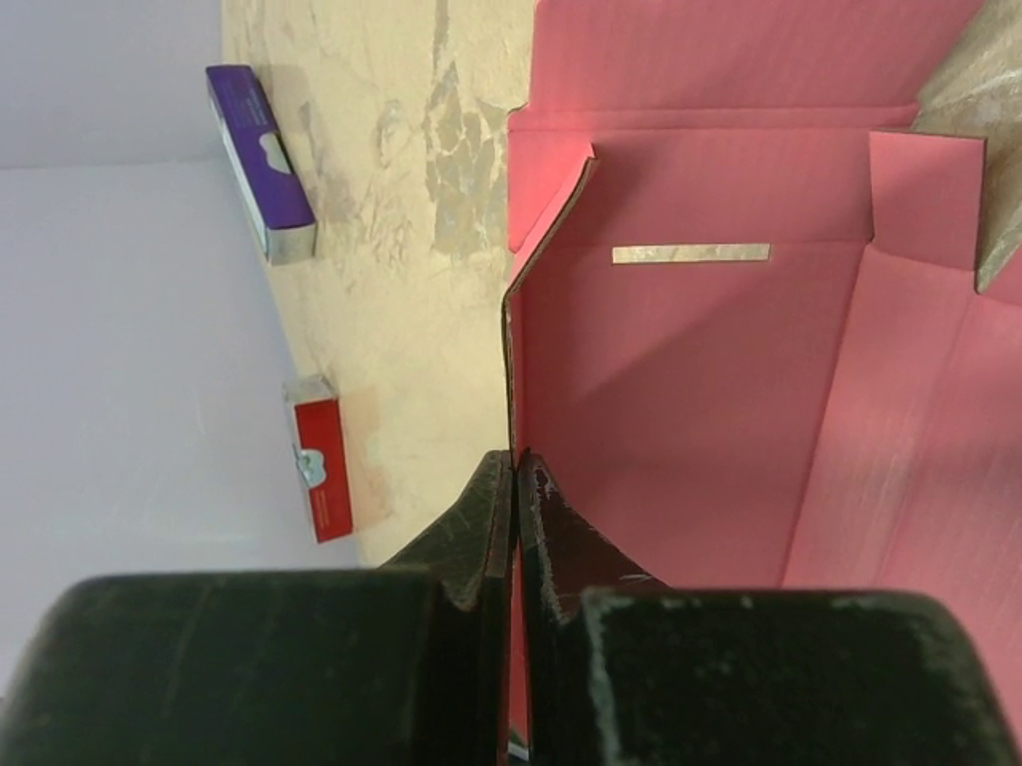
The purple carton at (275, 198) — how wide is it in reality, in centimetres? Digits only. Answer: 5
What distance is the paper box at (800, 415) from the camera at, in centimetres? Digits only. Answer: 16
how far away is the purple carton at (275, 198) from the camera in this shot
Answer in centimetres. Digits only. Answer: 52
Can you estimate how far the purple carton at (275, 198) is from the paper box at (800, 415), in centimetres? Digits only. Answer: 48
